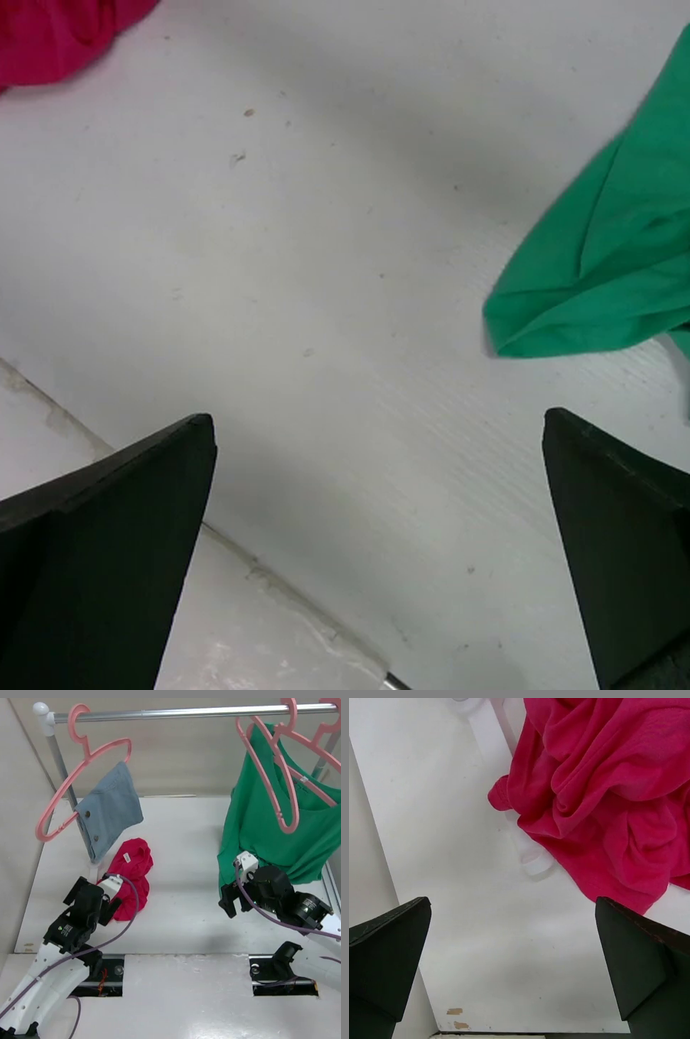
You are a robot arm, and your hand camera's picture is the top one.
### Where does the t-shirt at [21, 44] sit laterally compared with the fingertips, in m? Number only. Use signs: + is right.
-0.213

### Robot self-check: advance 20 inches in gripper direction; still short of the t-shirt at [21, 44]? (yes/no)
no

